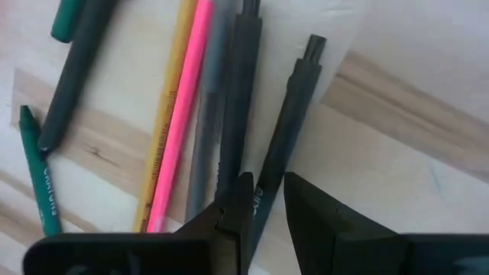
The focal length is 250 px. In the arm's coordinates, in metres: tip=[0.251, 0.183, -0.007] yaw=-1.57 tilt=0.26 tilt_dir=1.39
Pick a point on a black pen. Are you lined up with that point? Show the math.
Black pen: at (287, 145)
Going straight down, the gripper lands at: (270, 179)
Gap right in the picture ≈ 0.006 m
Gap up in the picture ≈ 0.016 m
Picture right, in the arm's axes = (cos(yaw), sin(yaw)) = (cos(-1.57), sin(-1.57)) = (0.001, -1.000)
Picture up, in the arm's axes = (-sin(yaw), cos(yaw)) = (1.000, 0.001)
Move = gap right · picture right + gap up · picture up = 0.006 · (0.001, -1.000) + 0.016 · (1.000, 0.001) = (0.016, -0.006) m
Goal = tip + move = (0.251, 0.183) + (0.016, -0.006) = (0.267, 0.177) m
Distance to move = √(0.016² + (-0.006)²) = 0.017 m
Lined up (within 0.02 m)? 0.017 < 0.02, so yes
